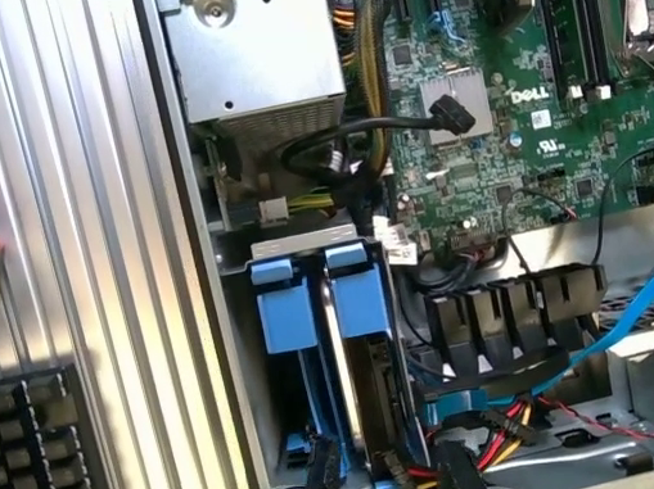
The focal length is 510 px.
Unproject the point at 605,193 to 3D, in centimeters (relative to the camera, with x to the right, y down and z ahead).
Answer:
(19.3, -3.6, 34.2)

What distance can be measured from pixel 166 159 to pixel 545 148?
0.886ft

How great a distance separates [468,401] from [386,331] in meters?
0.052

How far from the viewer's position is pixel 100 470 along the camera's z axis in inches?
14.37

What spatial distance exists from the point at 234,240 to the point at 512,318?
0.159 meters

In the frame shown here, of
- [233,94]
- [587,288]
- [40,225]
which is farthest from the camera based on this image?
[40,225]

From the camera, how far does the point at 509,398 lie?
0.624 ft

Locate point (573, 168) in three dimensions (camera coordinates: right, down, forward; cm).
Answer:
(17.6, -5.4, 35.4)

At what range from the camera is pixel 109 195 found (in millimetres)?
369

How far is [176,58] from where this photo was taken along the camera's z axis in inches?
7.84

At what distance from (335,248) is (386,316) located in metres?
0.036

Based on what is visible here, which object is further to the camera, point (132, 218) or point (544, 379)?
point (132, 218)

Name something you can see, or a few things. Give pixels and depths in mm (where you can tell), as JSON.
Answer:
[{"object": "disk", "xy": [361, 317], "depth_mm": 215}, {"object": "blue ribbon cable", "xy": [639, 303]}]

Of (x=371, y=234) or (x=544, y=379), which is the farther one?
(x=371, y=234)

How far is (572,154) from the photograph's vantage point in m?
0.353

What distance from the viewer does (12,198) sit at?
36.7 centimetres

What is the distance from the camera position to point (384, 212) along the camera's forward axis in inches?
11.77

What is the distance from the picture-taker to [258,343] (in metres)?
0.242
